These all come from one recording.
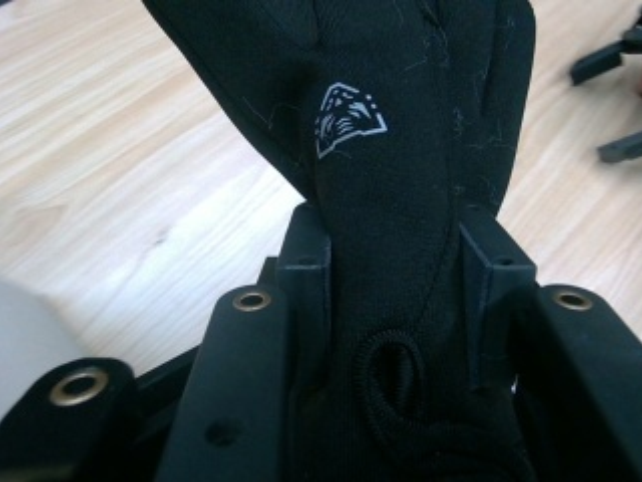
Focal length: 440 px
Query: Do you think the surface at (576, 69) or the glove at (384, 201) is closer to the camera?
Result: glove at (384, 201)
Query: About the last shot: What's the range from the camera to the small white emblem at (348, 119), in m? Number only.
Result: 0.097
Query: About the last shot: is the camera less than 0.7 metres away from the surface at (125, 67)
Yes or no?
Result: yes
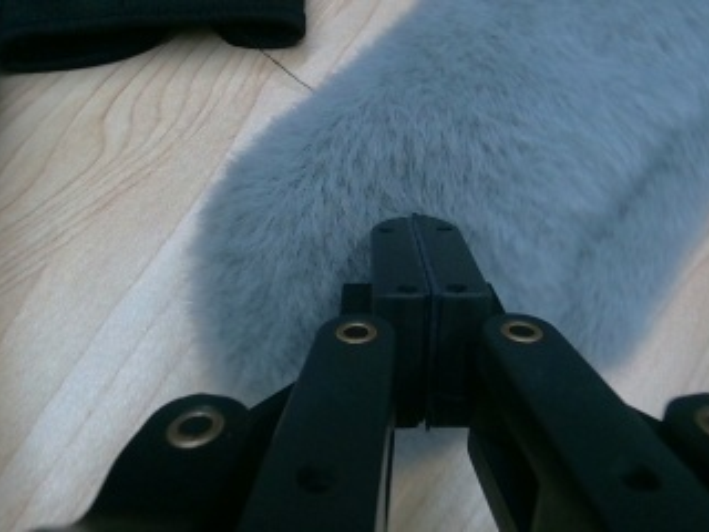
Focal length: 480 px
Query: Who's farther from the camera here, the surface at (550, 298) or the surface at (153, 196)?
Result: surface at (153, 196)
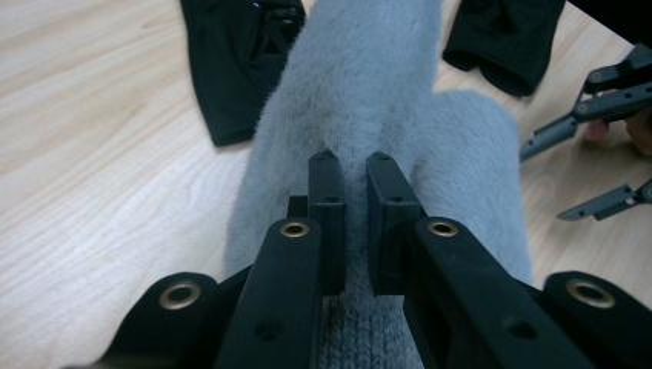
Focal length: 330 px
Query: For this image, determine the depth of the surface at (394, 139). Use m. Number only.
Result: 0.120
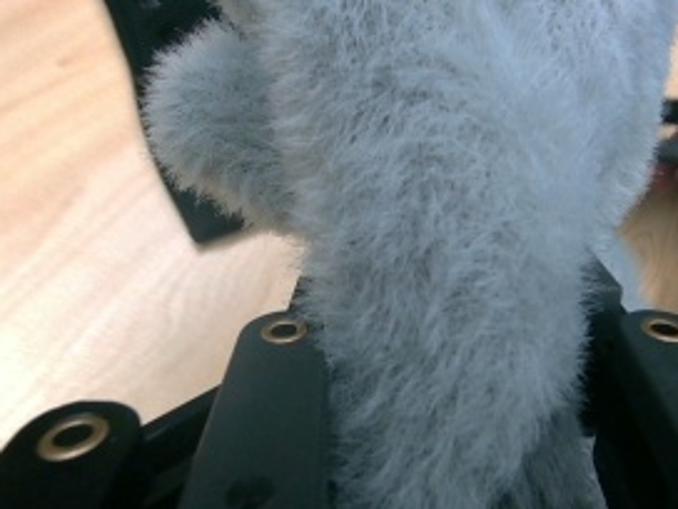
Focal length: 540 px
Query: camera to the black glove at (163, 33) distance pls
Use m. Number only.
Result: 0.299
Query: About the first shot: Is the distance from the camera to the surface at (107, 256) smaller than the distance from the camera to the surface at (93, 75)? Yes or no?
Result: yes
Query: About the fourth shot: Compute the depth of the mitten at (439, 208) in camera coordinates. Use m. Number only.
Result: 0.070
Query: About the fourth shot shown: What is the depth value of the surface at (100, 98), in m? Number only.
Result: 0.294
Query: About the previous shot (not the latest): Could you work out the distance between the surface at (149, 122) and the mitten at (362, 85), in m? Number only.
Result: 0.170
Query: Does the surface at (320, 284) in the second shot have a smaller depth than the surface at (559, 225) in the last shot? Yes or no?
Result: no
